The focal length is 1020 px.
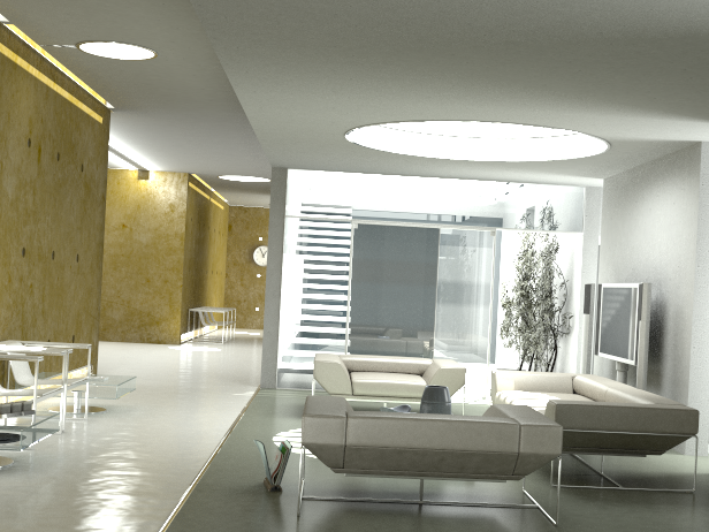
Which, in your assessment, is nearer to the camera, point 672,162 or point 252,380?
point 672,162

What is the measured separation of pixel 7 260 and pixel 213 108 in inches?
153

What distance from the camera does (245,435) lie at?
28.1 ft

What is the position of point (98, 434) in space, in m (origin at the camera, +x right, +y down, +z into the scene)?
(-2.06, 1.36, 8.26)

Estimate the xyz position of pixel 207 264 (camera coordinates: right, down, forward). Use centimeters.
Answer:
(-335, -4, 2351)

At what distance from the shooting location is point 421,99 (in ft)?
24.8

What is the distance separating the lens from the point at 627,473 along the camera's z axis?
7564 millimetres

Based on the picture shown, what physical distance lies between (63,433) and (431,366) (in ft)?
12.4

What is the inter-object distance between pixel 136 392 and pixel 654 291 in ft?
18.6

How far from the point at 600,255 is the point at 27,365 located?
21.2 ft

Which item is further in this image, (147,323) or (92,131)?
(147,323)

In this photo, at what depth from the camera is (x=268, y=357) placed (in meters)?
12.5

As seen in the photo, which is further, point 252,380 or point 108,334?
point 108,334

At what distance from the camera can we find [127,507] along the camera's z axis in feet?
18.8

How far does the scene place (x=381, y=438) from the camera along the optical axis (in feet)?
18.6

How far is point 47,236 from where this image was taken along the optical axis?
10237mm

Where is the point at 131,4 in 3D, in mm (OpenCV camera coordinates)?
(-1647, -1939, 7684)

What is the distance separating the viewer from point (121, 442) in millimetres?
7912

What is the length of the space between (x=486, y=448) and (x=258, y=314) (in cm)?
2214

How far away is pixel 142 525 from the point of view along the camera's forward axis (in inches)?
209

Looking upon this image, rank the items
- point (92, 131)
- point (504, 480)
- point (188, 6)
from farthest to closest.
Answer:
point (92, 131) > point (188, 6) > point (504, 480)

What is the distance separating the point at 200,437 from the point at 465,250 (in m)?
5.19

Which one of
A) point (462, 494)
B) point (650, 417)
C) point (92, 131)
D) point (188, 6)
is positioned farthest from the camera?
point (92, 131)
